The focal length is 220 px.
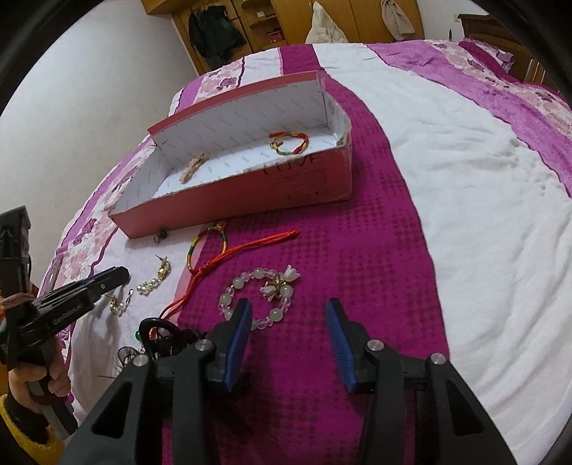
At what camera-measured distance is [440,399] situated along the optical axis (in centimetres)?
4.1

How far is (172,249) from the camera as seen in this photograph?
0.19 meters

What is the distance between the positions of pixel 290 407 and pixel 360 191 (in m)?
0.16

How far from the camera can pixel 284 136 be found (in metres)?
0.27

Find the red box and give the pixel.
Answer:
(250, 193)

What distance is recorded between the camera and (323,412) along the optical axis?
8.7cm

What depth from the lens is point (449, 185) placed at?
144 mm

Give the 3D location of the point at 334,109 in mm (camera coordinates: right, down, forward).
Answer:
(55, -158, 210)

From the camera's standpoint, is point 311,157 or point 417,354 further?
point 311,157

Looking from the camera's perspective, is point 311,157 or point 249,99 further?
point 249,99

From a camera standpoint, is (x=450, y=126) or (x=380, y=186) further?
(x=450, y=126)

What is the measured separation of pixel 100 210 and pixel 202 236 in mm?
388

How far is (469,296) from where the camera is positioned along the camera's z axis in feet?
0.31

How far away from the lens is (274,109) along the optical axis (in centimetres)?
25.0

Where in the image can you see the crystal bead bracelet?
(259,297)

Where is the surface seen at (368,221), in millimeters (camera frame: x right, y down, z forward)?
(59, -19, 151)

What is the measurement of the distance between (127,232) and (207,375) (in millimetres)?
241

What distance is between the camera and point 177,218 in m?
0.20

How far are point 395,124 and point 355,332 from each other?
26.2cm
